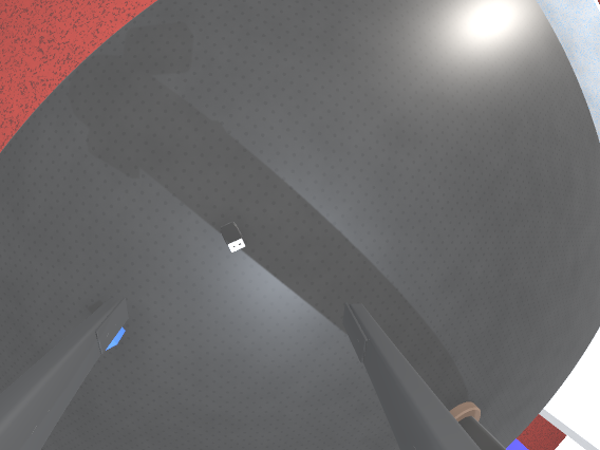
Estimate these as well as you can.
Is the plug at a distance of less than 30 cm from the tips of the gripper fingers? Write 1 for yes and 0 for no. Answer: 1
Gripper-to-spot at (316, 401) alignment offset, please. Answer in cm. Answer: 7.9 cm right, then 22.7 cm down
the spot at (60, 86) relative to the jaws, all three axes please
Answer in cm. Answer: 19.3 cm left, then 13.9 cm up, then 16.7 cm forward
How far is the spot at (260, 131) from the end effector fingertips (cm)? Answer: 20.0 cm
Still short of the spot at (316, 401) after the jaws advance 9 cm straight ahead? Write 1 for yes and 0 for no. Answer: 1
